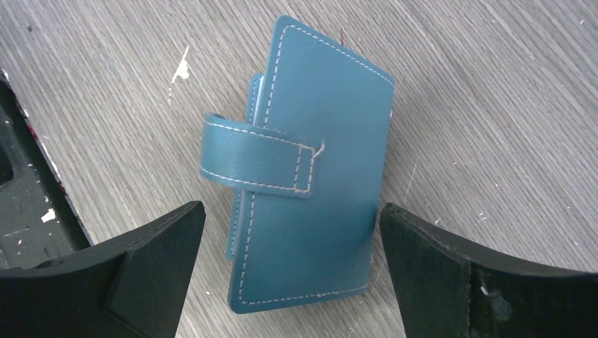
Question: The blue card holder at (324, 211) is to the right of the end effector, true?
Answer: Yes

